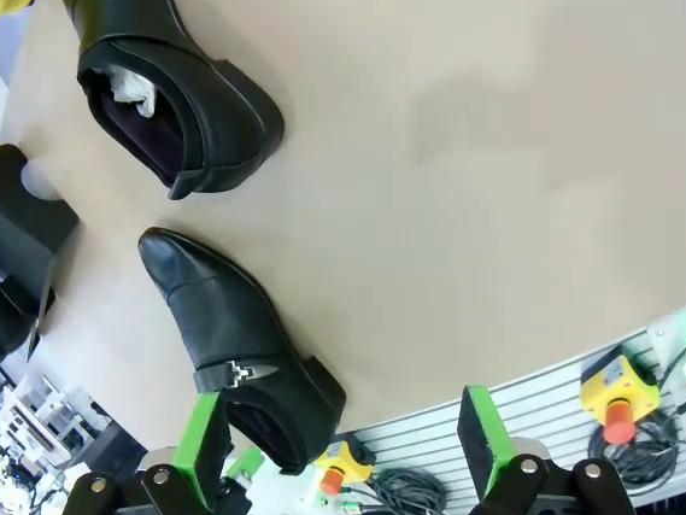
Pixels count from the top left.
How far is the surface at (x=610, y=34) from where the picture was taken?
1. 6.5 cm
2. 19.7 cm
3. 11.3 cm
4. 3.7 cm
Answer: 2
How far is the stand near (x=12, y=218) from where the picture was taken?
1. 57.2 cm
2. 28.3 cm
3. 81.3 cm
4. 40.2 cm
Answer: 4
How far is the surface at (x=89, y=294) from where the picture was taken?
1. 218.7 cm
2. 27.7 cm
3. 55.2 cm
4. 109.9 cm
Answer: 3
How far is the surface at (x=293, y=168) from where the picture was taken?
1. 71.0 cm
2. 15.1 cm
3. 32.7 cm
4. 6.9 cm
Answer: 3
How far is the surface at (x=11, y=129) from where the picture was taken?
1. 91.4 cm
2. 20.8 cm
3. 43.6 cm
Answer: 3
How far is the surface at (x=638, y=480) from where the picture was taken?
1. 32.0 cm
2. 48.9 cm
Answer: 2
